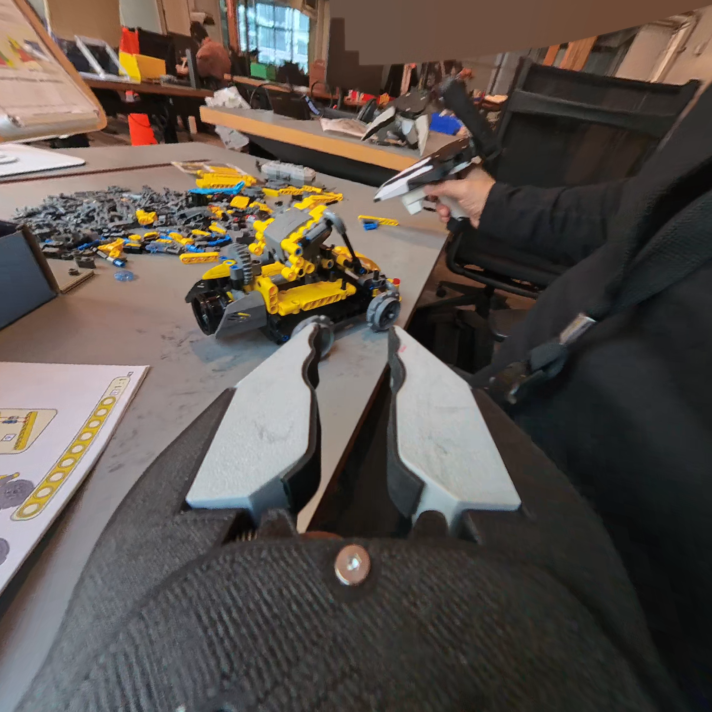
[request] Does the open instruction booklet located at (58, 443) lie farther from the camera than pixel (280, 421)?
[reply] yes
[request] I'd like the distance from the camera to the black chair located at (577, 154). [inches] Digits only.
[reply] 36.0
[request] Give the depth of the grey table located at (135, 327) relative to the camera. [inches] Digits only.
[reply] 9.3
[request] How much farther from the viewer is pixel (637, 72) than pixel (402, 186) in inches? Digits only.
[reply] 174.1
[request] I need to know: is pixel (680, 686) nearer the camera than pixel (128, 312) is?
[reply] yes
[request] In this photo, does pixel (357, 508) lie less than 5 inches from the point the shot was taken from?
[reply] no
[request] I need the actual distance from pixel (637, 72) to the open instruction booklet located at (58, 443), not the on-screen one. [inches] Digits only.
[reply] 322.3
